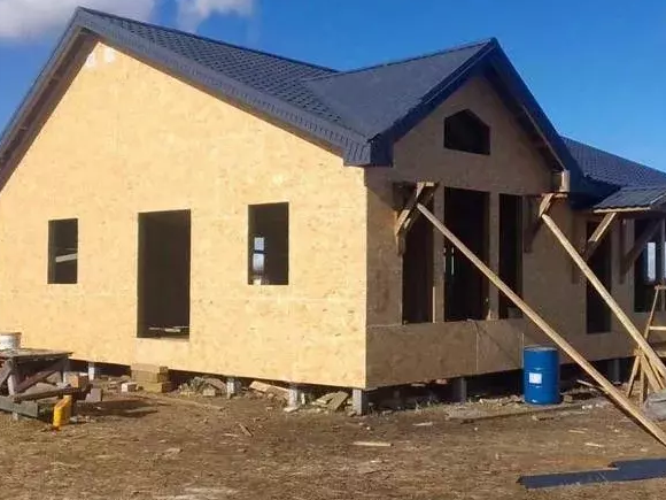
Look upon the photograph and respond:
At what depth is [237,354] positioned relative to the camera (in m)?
14.0

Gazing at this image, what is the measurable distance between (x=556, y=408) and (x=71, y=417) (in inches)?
264

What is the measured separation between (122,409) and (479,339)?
5.23 metres

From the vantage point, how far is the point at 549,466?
9.54 meters

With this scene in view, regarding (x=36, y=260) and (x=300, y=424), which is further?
(x=36, y=260)

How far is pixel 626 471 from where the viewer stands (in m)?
9.11

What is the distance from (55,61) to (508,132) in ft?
26.4

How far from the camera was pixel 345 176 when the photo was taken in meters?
12.5

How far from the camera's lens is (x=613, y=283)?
56.6 feet

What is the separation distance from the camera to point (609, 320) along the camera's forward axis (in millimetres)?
17456

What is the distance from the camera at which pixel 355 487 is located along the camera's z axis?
8584 mm

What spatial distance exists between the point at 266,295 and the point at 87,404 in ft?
9.81

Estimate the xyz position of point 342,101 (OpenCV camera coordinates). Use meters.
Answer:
(0.15, -2.18, 13.88)

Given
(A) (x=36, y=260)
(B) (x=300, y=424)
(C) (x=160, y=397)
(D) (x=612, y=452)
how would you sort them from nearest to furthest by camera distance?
(D) (x=612, y=452) < (B) (x=300, y=424) < (C) (x=160, y=397) < (A) (x=36, y=260)

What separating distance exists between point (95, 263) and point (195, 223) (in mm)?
2884

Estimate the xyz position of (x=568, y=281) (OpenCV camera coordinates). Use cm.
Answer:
(409, 54, 1606)

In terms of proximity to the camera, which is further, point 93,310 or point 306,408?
point 93,310

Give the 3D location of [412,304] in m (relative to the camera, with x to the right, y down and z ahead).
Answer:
(1.24, 0.84, 14.59)

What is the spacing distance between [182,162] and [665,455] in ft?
28.1

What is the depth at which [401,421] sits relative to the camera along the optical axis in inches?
485

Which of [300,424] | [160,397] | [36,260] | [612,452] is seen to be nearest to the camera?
[612,452]

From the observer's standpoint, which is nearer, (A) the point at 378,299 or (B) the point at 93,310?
(A) the point at 378,299

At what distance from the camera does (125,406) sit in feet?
45.4
